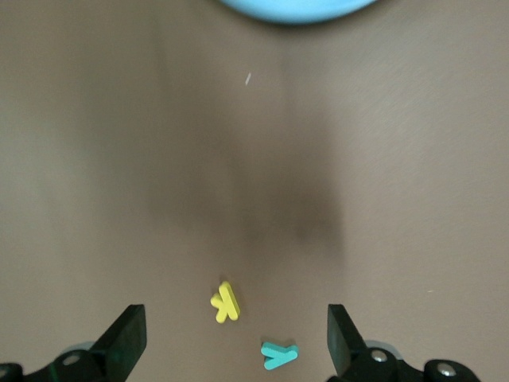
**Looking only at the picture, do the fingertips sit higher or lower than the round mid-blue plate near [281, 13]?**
The fingertips are lower in the picture.

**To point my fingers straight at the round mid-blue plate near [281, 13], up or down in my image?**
Up, in the camera frame.

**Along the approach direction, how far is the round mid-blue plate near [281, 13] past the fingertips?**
Still 5.2 cm.

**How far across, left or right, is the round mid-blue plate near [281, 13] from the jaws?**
2.7 cm right or so.

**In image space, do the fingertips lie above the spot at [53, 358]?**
Yes.

